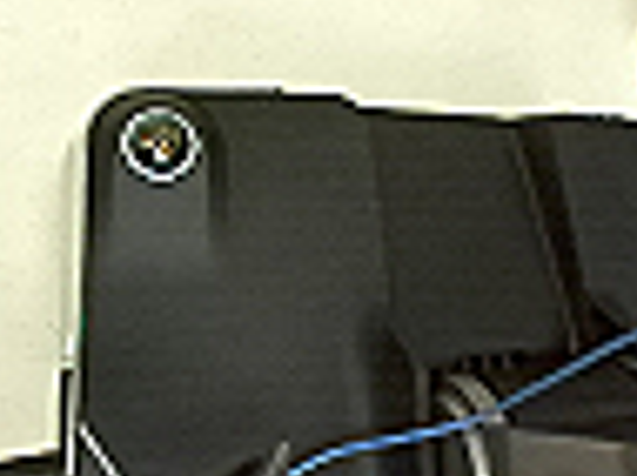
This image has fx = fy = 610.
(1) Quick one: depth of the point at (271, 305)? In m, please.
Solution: 0.456 m
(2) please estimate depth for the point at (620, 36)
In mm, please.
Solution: 988 mm
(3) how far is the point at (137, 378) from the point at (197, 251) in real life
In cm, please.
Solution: 9.7 cm
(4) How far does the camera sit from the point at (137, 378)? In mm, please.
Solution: 429 mm
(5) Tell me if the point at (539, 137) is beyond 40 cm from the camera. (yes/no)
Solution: Yes
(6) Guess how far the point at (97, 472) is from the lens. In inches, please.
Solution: 16.1 in
